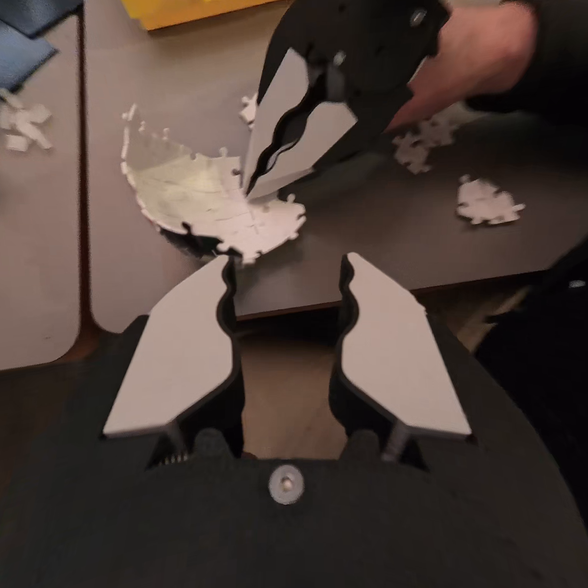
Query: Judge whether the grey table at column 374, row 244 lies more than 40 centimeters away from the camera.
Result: no
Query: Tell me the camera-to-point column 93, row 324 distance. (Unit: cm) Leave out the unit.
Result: 24.5
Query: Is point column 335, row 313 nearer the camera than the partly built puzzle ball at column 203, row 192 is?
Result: no
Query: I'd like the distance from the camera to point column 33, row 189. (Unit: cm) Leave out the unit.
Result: 24.4
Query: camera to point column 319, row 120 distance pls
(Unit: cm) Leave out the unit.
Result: 18.4
